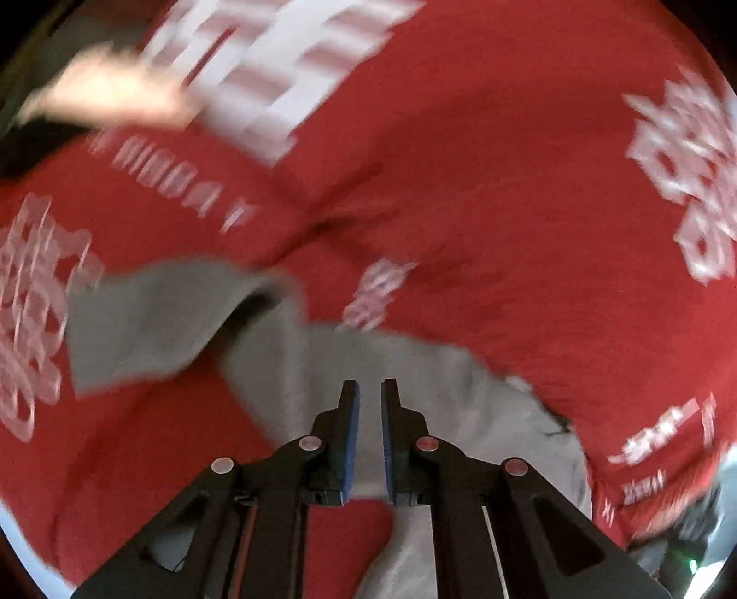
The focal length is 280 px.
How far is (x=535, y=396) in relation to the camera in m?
0.352

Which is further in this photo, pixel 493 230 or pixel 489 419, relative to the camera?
pixel 489 419

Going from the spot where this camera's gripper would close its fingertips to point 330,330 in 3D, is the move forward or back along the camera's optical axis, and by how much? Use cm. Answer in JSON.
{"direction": "forward", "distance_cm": 12.1}

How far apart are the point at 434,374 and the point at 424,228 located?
0.469ft

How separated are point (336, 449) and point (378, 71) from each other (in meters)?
0.300

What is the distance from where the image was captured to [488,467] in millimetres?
68

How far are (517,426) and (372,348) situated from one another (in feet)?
0.740

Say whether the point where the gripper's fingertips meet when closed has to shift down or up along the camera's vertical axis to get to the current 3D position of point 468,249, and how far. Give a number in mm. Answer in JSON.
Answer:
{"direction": "up", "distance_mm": 95}

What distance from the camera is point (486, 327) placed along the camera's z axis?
0.301 meters

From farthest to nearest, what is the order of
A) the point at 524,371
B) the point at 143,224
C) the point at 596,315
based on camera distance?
the point at 524,371 > the point at 596,315 > the point at 143,224

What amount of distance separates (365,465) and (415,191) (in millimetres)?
239

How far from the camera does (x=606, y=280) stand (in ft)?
0.712

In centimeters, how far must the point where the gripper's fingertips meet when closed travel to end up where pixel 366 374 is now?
11.4

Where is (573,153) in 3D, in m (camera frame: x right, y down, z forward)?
(0.184, -0.146, 0.178)

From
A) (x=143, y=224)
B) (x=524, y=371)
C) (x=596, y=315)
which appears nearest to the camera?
(x=143, y=224)

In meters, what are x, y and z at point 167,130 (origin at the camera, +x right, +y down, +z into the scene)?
(-0.268, -0.242, 0.244)

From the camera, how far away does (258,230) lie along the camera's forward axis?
285 mm

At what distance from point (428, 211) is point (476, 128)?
0.094m

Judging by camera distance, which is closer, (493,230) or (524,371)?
(493,230)

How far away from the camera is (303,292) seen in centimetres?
27.7

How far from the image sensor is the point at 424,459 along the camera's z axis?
0.074 metres

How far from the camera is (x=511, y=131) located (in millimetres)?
193

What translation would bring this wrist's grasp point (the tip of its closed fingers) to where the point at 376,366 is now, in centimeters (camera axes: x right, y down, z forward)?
(0.5, 1.2, 11.9)

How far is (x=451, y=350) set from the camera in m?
0.311

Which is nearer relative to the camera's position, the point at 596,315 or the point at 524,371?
the point at 596,315

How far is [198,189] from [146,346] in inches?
7.24

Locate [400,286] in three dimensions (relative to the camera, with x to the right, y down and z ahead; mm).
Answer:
(35, -31, 323)
